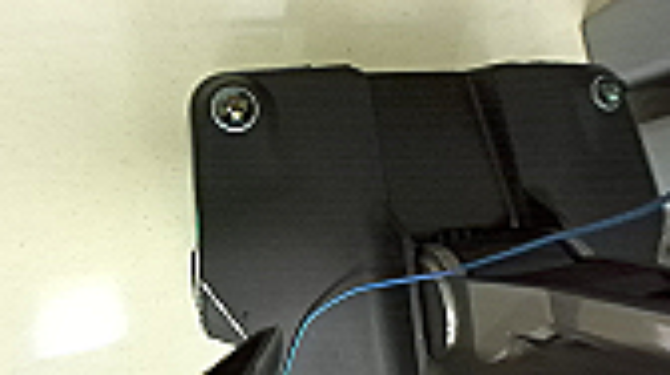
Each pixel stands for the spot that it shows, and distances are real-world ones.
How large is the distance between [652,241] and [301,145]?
1.680ft

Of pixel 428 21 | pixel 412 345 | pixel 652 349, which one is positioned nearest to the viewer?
pixel 652 349

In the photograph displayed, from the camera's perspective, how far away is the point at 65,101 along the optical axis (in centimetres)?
65.9

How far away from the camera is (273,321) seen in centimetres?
38.9

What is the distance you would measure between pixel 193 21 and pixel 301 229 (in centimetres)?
53.8

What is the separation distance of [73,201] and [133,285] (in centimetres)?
18.3

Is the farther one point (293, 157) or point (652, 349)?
point (293, 157)

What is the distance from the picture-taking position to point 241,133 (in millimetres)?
427

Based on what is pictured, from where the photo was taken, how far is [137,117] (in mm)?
677

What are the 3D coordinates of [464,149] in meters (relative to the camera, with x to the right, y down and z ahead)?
(0.184, -0.054, 0.514)

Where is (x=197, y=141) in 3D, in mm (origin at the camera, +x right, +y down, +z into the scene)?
(-157, -53, 415)

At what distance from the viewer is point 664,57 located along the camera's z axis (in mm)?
759

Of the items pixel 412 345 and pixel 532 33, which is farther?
pixel 532 33

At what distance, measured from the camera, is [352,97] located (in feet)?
1.506

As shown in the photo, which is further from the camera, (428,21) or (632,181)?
(428,21)

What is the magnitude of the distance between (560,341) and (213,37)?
2.418ft

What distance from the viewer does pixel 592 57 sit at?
0.906 metres

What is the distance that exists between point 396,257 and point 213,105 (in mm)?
273

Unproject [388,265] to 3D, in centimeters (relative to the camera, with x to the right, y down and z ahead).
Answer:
(6.1, 8.8, 40.9)

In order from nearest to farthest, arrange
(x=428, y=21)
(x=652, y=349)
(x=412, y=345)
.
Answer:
(x=652, y=349) → (x=412, y=345) → (x=428, y=21)

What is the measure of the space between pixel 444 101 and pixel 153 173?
0.526m

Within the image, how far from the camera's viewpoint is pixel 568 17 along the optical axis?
3.006 ft

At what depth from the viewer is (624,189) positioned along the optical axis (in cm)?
52.2
